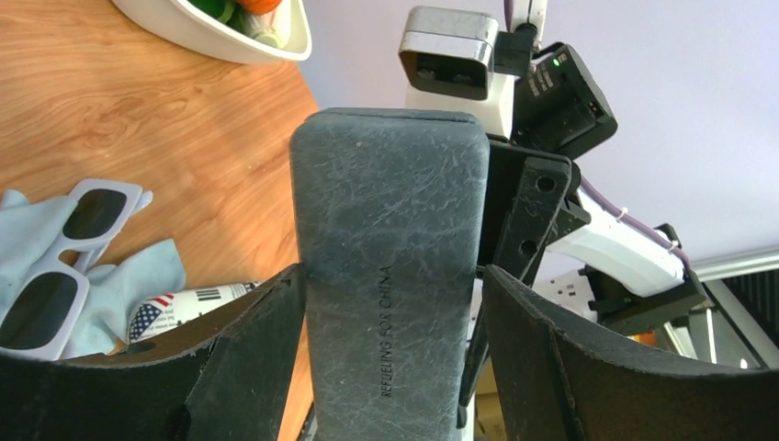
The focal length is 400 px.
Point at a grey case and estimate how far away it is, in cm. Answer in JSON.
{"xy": [390, 164], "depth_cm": 12.6}
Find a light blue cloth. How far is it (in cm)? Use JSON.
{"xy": [147, 276], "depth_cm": 32.5}
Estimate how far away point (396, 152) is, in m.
0.12
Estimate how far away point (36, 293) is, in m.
0.25
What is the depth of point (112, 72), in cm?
35.5
